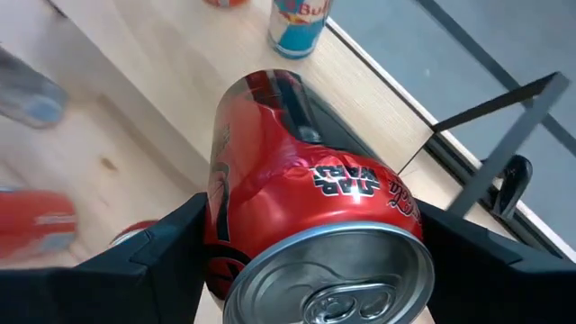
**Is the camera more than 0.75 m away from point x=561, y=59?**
yes

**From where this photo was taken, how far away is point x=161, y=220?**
roughly 8.1 cm

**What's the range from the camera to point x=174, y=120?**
roughly 28.5 cm

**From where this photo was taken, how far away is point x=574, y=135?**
roughly 138.2 cm

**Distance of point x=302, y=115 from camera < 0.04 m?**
no

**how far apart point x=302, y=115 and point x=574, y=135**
roughly 188.2 cm

